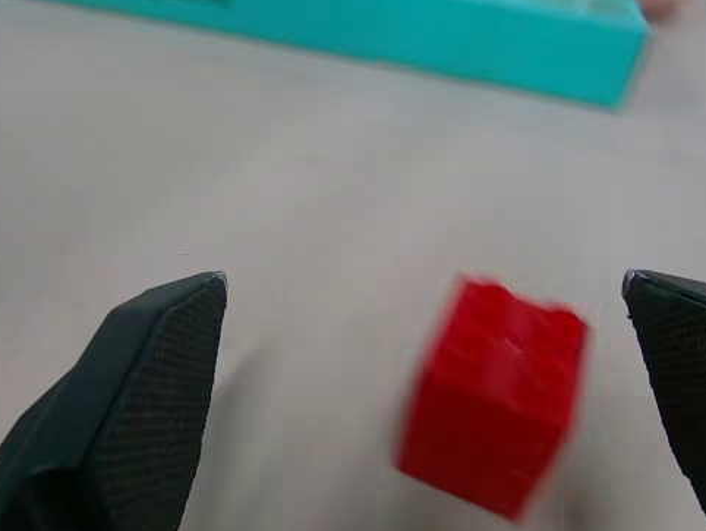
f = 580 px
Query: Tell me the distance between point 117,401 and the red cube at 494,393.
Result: 63 mm
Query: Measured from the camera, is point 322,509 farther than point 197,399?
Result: yes
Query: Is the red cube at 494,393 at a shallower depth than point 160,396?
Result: no
